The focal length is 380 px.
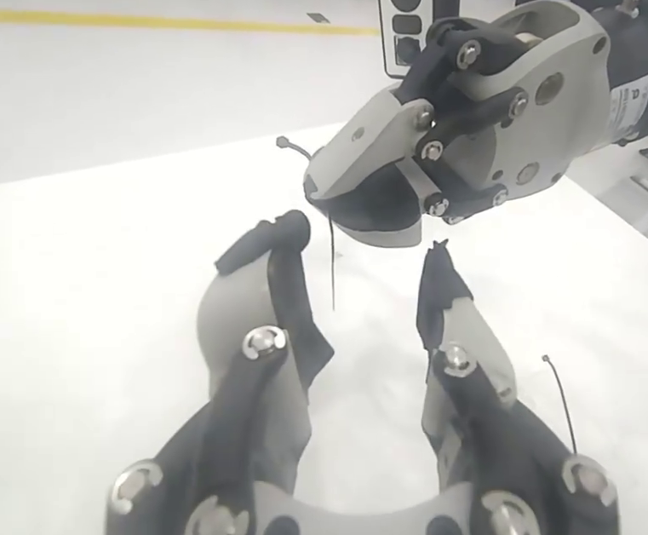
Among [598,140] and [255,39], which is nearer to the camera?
[598,140]

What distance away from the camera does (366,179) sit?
149 mm

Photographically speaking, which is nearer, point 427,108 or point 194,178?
point 427,108

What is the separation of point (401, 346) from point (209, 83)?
1.733 meters

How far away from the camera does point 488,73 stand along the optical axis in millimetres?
131

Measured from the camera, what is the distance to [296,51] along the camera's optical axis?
82.61 inches

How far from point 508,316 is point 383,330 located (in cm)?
14.3

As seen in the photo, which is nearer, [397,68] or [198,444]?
[198,444]

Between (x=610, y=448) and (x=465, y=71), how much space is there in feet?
1.113

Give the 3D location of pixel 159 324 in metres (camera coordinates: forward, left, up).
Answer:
(0.289, 0.113, -0.040)

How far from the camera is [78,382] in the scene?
25.6 centimetres

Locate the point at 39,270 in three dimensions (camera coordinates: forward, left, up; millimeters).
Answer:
(296, 195, -2)

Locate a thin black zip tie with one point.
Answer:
(332, 261)

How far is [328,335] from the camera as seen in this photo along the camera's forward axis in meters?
0.309

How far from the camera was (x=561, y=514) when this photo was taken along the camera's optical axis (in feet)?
0.195

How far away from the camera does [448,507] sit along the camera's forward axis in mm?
61

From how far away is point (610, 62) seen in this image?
133 mm

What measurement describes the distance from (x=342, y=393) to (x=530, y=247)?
0.318 m
